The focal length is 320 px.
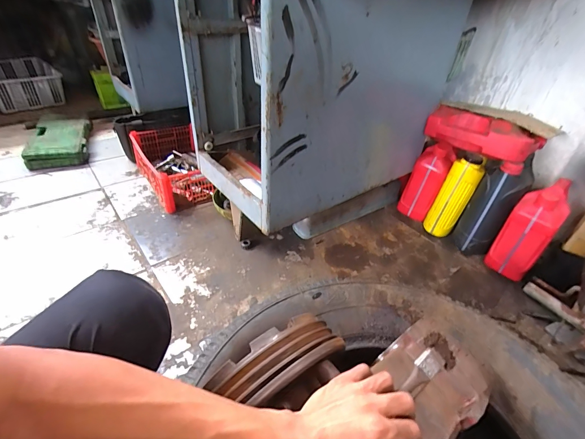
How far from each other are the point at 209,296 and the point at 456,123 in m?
0.864

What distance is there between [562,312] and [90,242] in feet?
4.155

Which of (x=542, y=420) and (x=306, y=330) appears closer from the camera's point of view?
(x=306, y=330)

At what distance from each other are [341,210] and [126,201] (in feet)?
2.559

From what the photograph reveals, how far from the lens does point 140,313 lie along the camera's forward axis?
1.120 feet

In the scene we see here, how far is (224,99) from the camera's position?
0.941 metres

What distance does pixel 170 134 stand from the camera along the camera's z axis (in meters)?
1.315

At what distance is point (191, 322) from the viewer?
2.557ft

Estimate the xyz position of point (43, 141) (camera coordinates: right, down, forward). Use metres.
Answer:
(-1.005, -0.316, 1.280)

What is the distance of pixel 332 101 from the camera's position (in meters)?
0.694

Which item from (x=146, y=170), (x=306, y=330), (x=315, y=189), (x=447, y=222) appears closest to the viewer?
(x=306, y=330)

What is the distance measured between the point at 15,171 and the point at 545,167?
190.8 cm

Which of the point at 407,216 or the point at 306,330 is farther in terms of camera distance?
the point at 407,216

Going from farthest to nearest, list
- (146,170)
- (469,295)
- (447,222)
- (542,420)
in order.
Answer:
(146,170) > (447,222) > (469,295) > (542,420)

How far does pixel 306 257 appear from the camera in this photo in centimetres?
98.1

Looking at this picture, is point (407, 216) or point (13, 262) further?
point (407, 216)

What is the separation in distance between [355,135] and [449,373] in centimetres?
57.8

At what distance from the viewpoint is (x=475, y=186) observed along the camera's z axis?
95.9 cm

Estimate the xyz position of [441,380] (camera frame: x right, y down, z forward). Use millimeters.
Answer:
(204, 221, 435)

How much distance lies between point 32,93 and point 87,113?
334mm

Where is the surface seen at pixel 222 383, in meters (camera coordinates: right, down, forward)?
(-0.080, 0.186, 0.359)

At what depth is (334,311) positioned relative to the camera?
2.065 ft

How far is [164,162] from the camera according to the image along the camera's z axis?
127.3cm
